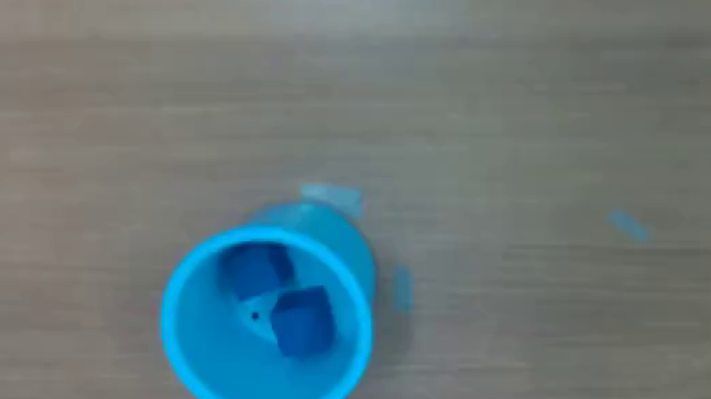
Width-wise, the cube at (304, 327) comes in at 3.2 cm.
